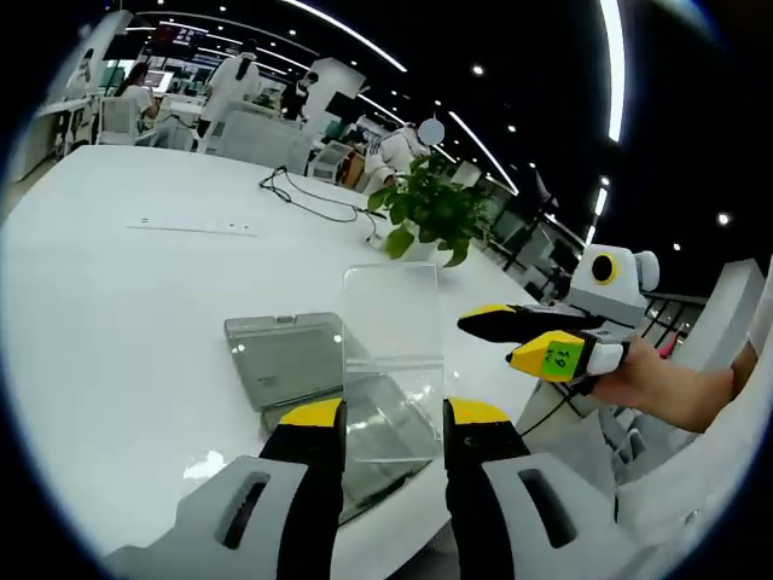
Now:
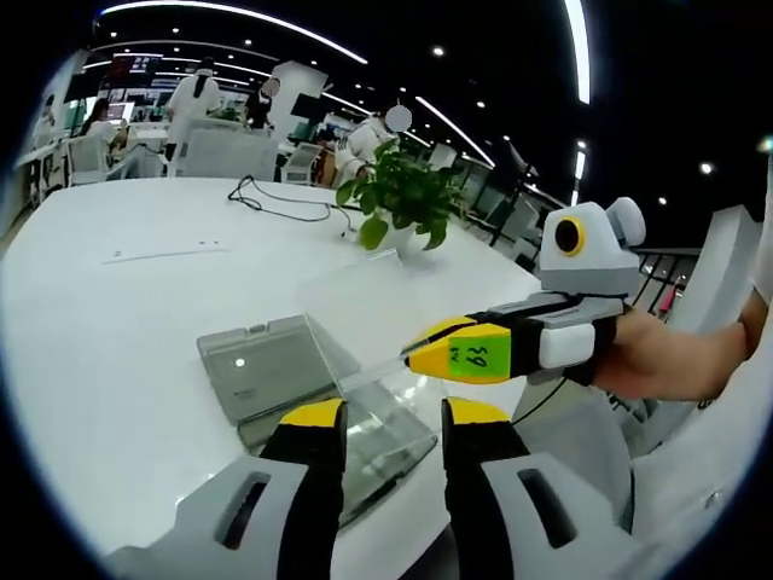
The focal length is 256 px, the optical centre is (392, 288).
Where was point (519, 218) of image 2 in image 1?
[535, 246]
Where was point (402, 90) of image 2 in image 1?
[437, 103]
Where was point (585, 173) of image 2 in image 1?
[604, 210]
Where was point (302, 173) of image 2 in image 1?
[328, 171]
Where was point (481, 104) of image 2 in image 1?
[512, 128]
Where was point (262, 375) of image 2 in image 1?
[285, 365]
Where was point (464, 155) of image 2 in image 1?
[488, 176]
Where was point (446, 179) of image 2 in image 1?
[475, 201]
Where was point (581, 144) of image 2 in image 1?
[605, 180]
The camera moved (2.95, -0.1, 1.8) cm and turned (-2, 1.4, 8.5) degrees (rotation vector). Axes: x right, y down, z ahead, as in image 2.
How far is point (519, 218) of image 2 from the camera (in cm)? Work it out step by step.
Same point in image 1: (535, 246)
Lens distortion: too large to triangulate
Depth: about 509.4 cm
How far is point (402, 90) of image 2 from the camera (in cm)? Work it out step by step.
Same point in image 1: (437, 103)
Lens distortion: too large to triangulate
Depth: about 405.4 cm
